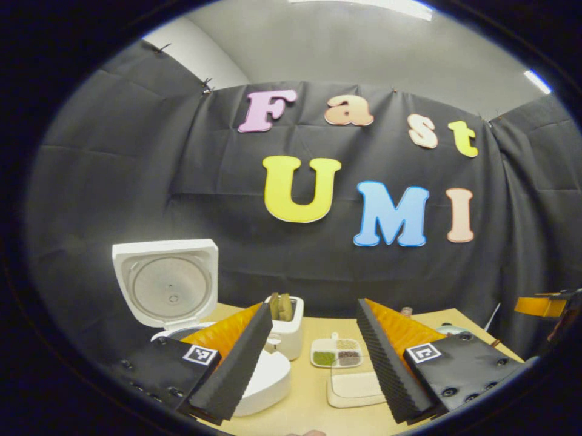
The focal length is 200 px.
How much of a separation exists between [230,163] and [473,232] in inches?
53.04

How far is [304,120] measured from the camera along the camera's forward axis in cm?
85.7

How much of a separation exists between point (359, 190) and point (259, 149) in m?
0.522

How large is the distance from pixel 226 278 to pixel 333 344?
2.001 ft

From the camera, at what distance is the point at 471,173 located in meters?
0.683

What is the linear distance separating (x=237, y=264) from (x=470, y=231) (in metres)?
1.227

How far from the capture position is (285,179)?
0.855 metres

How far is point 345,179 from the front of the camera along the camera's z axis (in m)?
0.827

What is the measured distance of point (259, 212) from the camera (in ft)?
2.863

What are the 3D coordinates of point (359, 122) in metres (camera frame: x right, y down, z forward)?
(0.329, -0.555, 0.818)

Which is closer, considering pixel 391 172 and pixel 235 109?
pixel 391 172

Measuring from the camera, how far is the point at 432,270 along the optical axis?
2.398 ft

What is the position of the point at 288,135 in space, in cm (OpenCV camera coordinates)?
(-2.2, -45.3, 86.3)

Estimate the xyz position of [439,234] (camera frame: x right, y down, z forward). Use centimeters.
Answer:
(71.6, 8.9, 72.9)

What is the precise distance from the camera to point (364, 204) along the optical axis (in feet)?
2.650

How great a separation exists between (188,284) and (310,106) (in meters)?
1.015

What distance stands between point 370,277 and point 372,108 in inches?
38.49

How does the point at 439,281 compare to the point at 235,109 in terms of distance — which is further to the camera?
the point at 235,109

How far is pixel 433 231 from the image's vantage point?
737mm

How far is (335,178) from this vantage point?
2.733ft
